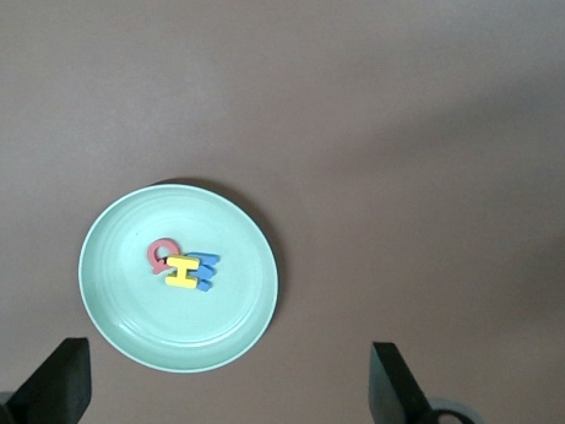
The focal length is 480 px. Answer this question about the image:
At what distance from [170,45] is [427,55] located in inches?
9.41

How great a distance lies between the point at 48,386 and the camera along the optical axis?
0.12 meters

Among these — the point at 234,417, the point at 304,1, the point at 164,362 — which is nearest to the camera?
the point at 304,1

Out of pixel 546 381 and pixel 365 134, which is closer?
pixel 365 134

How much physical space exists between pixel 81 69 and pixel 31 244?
0.19m

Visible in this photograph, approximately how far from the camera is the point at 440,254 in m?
0.48

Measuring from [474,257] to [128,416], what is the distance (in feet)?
1.36

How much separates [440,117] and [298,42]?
15.1 cm

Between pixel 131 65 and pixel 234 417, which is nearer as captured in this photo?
pixel 131 65

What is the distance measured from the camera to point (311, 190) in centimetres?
47.0

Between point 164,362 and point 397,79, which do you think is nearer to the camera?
point 397,79

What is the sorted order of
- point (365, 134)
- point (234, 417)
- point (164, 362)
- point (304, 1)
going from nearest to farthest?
1. point (304, 1)
2. point (365, 134)
3. point (164, 362)
4. point (234, 417)

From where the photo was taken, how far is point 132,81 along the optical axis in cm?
44.5

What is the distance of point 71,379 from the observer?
0.14 meters

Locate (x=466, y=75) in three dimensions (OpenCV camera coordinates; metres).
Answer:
(0.170, -0.127, 0.441)

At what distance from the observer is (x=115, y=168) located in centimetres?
46.7

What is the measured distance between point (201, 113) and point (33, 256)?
237 millimetres

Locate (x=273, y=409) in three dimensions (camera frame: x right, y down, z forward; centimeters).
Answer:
(-1.0, 21.7, 53.4)

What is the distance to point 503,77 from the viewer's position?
0.44 meters

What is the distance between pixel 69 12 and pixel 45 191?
0.18m

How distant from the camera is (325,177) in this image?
467 mm

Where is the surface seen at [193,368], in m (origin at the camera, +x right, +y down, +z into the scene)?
(-0.093, 0.162, 0.498)

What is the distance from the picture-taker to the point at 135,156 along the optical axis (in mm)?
464
